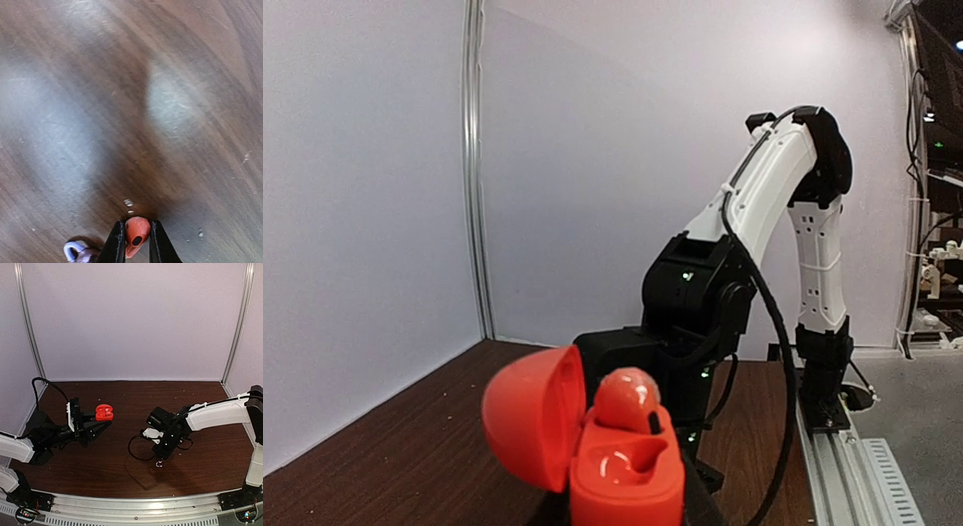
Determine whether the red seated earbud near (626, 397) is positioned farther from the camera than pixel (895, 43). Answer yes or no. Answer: no
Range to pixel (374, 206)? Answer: Roughly 59 centimeters.
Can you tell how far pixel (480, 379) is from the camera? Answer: Roughly 68 centimeters from the viewpoint.
